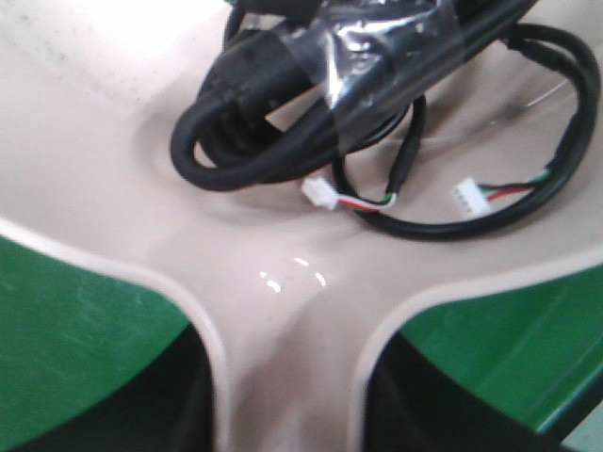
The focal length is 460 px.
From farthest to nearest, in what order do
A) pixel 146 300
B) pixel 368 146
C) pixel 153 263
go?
1. pixel 146 300
2. pixel 368 146
3. pixel 153 263

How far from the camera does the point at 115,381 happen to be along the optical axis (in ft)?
0.64

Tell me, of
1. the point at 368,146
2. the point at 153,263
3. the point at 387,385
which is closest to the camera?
the point at 387,385

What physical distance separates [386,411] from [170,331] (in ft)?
0.47

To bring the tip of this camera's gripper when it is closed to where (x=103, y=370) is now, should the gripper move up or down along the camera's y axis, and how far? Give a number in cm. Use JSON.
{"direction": "down", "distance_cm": 3.7}

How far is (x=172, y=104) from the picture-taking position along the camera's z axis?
15.3 centimetres

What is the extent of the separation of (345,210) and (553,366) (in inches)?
4.70

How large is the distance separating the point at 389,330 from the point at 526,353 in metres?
0.14

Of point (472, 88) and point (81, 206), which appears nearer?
point (81, 206)

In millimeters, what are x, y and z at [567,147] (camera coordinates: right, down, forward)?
(69, -15, 116)

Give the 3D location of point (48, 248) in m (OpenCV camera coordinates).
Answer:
(-0.045, 0.008, 0.089)

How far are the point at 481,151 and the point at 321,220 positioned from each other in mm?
57

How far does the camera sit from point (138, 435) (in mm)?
60

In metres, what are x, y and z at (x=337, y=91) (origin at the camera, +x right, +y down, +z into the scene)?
(0.011, -0.027, 0.109)

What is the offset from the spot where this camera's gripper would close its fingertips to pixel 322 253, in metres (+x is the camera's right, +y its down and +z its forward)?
(0.009, -0.017, 0.013)

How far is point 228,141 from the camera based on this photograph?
114 mm

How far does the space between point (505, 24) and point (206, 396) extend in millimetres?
108

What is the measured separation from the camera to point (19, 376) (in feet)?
0.65

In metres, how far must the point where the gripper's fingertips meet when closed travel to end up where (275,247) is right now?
0.02

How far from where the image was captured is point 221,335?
94mm

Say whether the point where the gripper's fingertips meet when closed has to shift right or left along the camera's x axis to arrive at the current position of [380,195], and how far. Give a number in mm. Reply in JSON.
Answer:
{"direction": "right", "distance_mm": 29}

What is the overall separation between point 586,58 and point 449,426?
0.352 feet

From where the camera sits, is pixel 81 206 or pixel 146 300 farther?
pixel 146 300

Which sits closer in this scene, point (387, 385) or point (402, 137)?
point (387, 385)

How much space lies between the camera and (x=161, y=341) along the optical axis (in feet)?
0.63

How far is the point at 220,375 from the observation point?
0.256 ft

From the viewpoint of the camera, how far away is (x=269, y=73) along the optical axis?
110 millimetres
